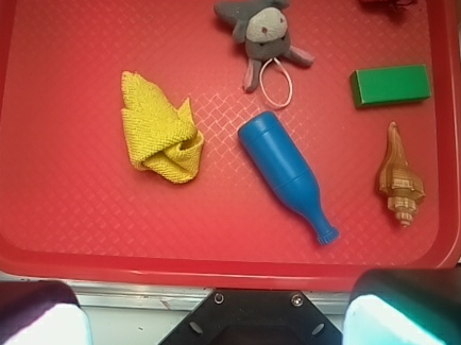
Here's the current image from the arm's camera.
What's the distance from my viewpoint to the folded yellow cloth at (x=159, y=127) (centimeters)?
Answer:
26.9 cm
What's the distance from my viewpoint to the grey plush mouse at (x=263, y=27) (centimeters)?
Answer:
27.3 cm
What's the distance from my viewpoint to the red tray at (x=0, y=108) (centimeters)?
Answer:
30.1 cm
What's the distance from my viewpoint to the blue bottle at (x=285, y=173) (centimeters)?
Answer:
25.9 cm
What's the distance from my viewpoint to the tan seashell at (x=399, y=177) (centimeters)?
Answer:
25.9 cm
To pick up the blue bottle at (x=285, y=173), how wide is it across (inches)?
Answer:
1.3 in
